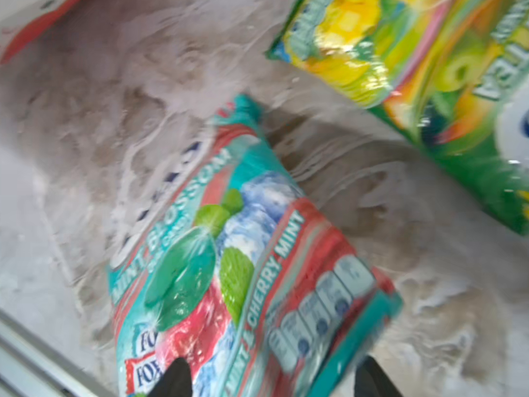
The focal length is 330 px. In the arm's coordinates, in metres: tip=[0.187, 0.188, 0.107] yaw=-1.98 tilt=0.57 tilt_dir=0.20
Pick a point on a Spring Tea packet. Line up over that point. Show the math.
Spring Tea packet: at (504, 24)
Where the gripper would land: (282, 353)
Offset right in the picture ≈ 0.076 m
Offset up in the picture ≈ 0.109 m
Picture right, in the arm's axes = (cos(yaw), sin(yaw)) = (cos(-1.98), sin(-1.98)) = (-0.398, -0.917)
Picture up, in the arm's axes = (-sin(yaw), cos(yaw)) = (0.917, -0.398)
Move = offset right · picture right + offset up · picture up = 0.076 · (-0.398, -0.917) + 0.109 · (0.917, -0.398) = (0.070, -0.113) m
Target = tip + move = (0.187, 0.188) + (0.070, -0.113) = (0.257, 0.075) m
Distance to move = √(0.070² + (-0.113)²) = 0.133 m
Lined up before moving (within 0.02 m)? 0.133 ≥ 0.02, so no
